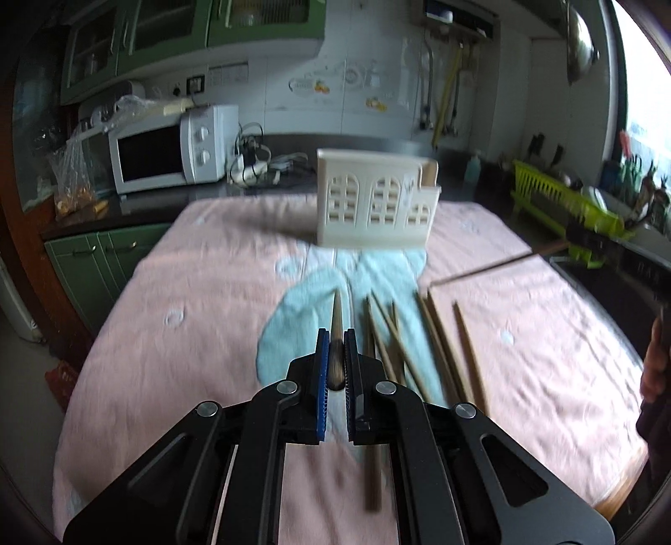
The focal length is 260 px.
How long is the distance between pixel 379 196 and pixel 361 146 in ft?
2.661

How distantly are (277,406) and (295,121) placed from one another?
3.678ft

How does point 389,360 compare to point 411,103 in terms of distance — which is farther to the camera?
point 411,103

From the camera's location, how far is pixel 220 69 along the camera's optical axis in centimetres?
74.3

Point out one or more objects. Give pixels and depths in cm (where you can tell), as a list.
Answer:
- cream utensil holder [375,206]: 36.9 cm
- pink towel [189,319]: 25.5 cm
- wooden chopstick [336,323]

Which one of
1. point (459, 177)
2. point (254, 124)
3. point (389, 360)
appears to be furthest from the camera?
point (459, 177)

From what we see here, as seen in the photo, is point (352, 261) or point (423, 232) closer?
point (352, 261)

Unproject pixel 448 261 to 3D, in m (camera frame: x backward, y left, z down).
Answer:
(-0.399, -0.182, -0.016)

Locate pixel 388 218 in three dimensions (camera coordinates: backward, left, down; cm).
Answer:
(-38.1, -7.5, -7.9)

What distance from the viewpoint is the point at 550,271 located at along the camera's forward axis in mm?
404

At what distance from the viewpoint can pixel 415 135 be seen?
1.045m

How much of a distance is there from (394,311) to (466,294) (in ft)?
0.397

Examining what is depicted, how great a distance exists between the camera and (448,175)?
1.095 meters

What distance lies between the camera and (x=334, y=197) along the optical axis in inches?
14.07

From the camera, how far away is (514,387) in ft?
0.674

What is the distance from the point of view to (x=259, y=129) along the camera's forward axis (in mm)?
944

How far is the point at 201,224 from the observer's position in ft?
1.468

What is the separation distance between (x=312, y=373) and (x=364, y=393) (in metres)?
0.020
